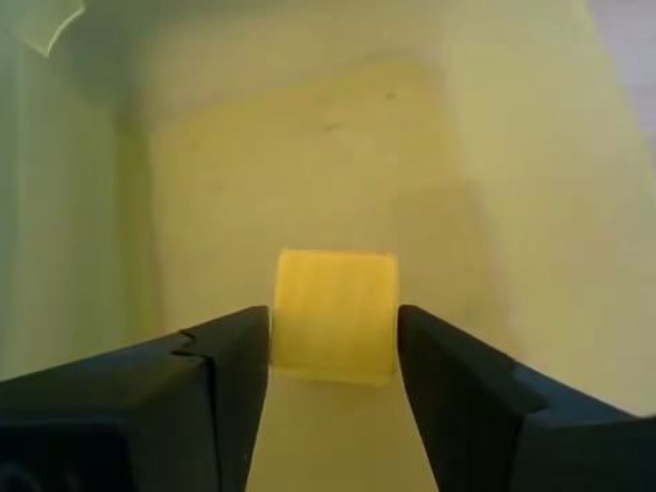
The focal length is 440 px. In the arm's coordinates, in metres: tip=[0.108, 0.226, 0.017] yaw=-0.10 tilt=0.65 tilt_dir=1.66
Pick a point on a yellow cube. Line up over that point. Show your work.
Yellow cube: at (332, 313)
Where the gripper would land: (333, 328)
Error right in the picture ≈ 0.001 m
Error up in the picture ≈ 0.003 m
Picture right, in the arm's axes = (cos(yaw), sin(yaw)) = (cos(-0.10), sin(-0.10)) = (0.995, -0.100)
Picture up, in the arm's axes = (-sin(yaw), cos(yaw)) = (0.100, 0.995)
Move = error right * picture right + error up * picture up = 0.001 * (0.995, -0.100) + 0.003 * (0.100, 0.995) = (0.001, 0.003) m
Target = tip + move = (0.108, 0.226) + (0.001, 0.003) = (0.109, 0.229) m
Distance to move = sqrt(0.001^2 + 0.003^2) = 0.003 m
Lined up to begin with (within 0.02 m)? 0.003 < 0.02, so yes
